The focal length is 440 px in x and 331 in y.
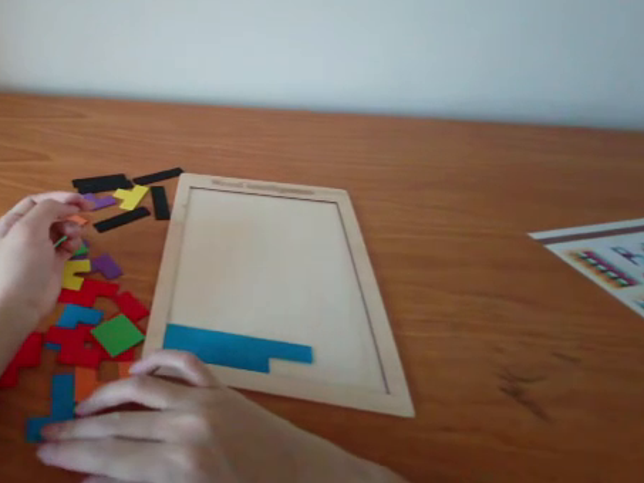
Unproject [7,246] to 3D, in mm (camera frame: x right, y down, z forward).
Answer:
(-201, 15, 258)

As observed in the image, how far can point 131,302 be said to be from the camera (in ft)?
1.161

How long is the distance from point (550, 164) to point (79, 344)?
0.591 meters

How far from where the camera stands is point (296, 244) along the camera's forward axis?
45.5cm

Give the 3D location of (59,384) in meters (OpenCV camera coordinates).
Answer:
(-0.170, 0.135, 0.295)

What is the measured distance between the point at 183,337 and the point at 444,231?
30.2 centimetres

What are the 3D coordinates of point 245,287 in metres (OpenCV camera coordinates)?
(-0.062, 0.053, 0.398)

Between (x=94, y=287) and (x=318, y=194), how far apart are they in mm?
264

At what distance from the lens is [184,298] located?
370mm

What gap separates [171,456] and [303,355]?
0.145m

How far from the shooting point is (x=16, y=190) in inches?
15.55

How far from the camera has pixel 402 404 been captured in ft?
1.230

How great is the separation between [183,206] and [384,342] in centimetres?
21.7

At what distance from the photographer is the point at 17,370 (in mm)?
289

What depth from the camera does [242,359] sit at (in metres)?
0.355

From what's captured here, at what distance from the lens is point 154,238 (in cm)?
40.8

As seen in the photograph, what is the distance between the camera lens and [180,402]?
0.901 feet
